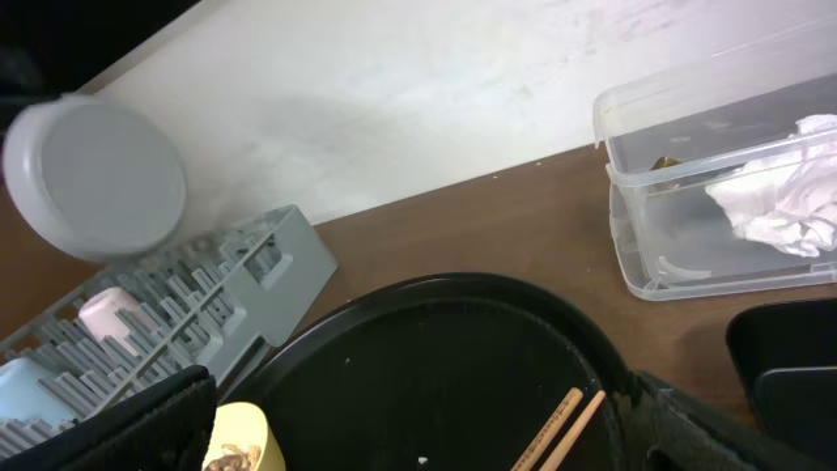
[request] State the distance between the gripper fingertips and the white tissue located at <777, 202>. Reply in plain English.
[reply] I estimate 28.4 centimeters.
